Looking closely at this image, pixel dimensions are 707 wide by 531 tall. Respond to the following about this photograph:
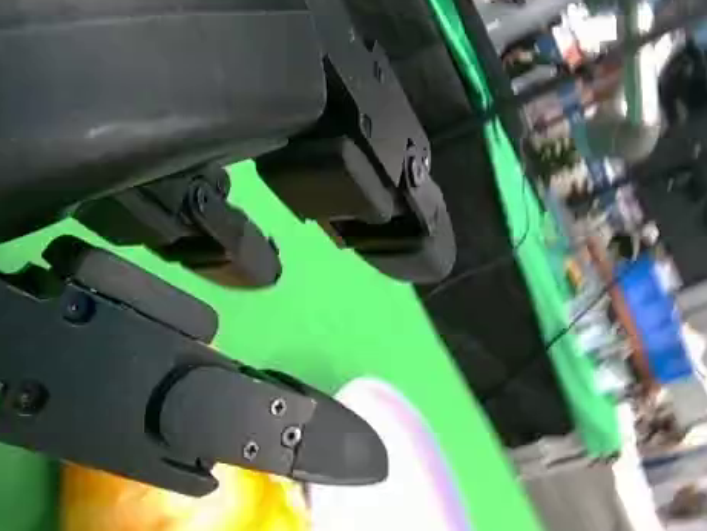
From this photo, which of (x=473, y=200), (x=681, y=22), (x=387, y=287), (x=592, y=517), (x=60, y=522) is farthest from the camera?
(x=592, y=517)

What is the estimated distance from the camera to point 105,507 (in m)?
0.155

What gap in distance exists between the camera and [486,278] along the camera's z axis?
3.438 ft

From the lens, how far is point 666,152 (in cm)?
254.6

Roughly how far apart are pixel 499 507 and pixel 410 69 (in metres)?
0.663

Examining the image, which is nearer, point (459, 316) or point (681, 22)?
point (681, 22)

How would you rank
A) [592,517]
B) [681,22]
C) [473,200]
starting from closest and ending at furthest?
[681,22] < [473,200] < [592,517]

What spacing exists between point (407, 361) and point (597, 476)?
3.100 feet

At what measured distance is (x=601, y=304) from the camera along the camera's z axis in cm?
113.8

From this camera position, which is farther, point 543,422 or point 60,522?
point 543,422

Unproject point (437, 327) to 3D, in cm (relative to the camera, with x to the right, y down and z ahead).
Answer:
(15.3, 11.4, 110.7)

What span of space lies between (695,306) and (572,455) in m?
0.798

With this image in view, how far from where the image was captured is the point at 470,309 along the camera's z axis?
1.077 m

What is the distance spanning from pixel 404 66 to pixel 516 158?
28.8cm

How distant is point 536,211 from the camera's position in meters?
1.184

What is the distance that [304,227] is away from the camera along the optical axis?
17.12 inches

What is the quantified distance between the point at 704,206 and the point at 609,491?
5.245 feet

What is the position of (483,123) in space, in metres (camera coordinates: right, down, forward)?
(0.199, -0.218, 0.941)

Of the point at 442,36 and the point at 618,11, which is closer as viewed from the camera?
the point at 442,36

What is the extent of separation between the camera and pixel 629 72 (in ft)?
5.171

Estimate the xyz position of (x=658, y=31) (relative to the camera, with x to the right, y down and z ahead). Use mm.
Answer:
(420, -323, 847)

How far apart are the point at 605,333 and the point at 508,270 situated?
0.248 m

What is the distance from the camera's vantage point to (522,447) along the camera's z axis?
116.2cm
